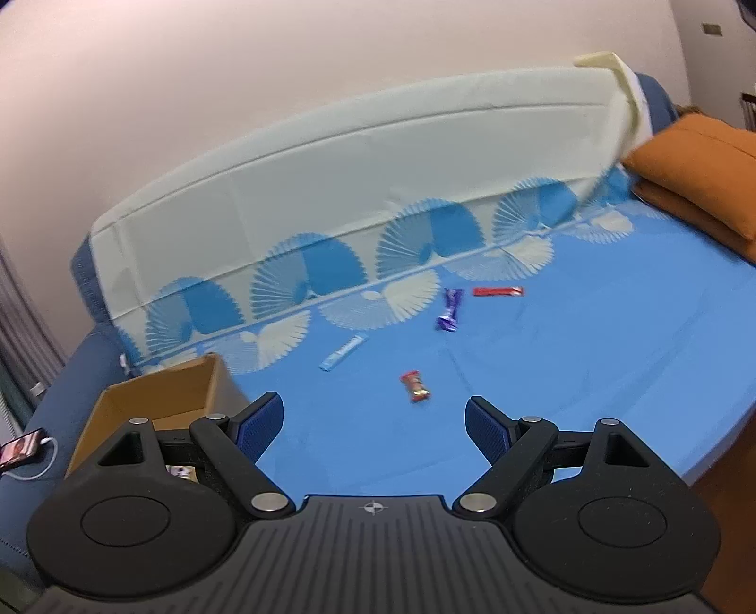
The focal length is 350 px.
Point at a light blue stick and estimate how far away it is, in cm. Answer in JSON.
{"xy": [343, 352], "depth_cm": 65.0}
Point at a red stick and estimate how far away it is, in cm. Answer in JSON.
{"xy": [498, 292], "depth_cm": 66.8}
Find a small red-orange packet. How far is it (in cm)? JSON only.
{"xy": [415, 387], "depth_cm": 53.2}
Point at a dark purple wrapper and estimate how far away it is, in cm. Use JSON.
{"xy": [449, 310], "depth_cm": 64.1}
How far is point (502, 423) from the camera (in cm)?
10.3
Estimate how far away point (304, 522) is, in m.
0.051
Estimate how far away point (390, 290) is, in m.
0.779
